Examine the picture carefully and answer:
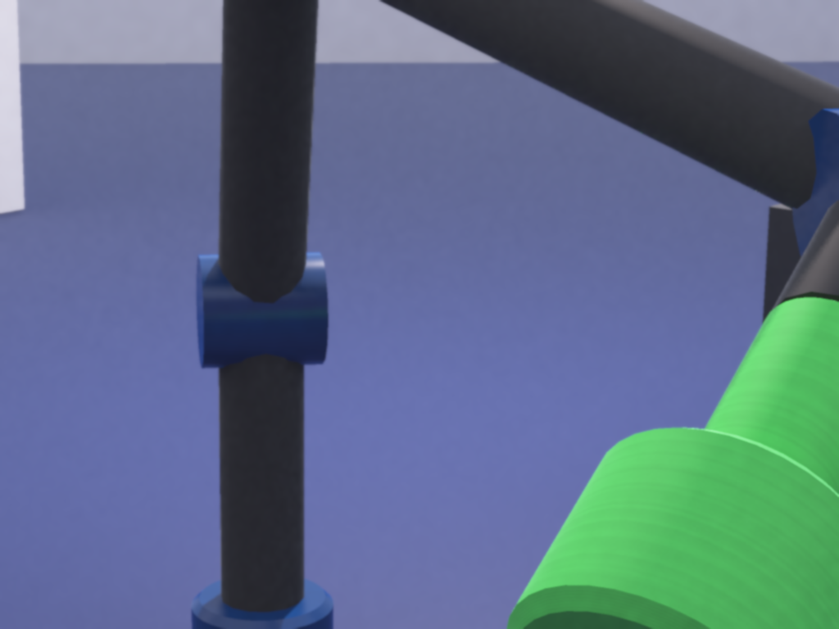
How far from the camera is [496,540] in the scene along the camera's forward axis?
1.12 metres

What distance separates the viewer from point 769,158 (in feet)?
1.96

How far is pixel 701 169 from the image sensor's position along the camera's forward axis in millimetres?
2497

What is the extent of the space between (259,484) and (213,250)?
3.461 ft

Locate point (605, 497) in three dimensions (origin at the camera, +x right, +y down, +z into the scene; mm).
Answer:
(47, 46, 474)

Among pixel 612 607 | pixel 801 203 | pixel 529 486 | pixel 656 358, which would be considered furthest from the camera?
pixel 656 358

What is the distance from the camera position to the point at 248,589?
0.92m

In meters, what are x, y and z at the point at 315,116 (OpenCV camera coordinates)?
(-0.164, -0.310, 2.958)

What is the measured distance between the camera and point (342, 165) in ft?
8.16

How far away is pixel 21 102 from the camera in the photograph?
121.02 inches

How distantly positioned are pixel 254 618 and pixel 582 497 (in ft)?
1.49

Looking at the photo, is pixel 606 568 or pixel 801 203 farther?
pixel 801 203

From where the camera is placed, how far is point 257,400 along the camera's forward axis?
897mm

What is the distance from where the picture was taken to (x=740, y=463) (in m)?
0.47

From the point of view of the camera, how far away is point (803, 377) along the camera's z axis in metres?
0.51

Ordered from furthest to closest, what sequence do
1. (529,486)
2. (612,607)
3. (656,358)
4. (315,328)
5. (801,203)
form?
(656,358) → (529,486) → (315,328) → (801,203) → (612,607)

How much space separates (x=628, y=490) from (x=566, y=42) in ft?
0.76

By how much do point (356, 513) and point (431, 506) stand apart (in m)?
0.05

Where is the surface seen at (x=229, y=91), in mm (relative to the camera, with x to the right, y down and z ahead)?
(-83, -98, 831)

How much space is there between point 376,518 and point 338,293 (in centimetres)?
61.6

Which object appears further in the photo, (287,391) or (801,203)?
(287,391)

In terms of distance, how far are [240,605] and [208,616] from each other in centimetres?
1.6
